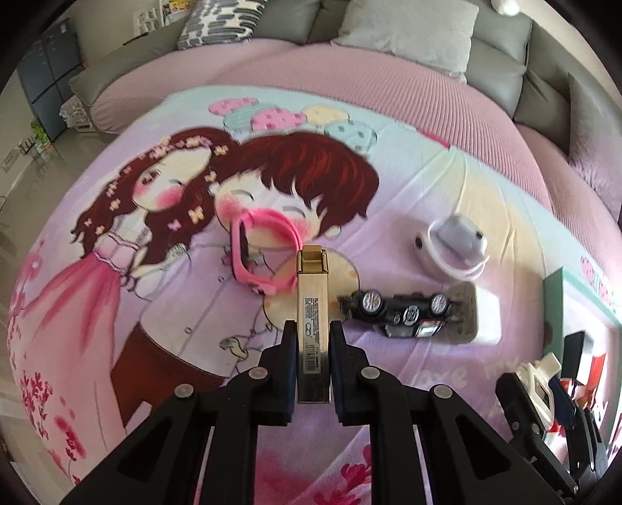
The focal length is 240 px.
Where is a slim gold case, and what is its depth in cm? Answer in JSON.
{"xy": [312, 310], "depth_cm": 10.7}
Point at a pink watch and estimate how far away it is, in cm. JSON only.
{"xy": [259, 252], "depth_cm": 16.6}
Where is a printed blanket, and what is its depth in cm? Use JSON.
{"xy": [156, 291], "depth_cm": 14.9}
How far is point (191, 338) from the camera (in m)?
0.139
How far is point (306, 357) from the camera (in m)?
0.098
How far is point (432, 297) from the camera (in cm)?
12.6
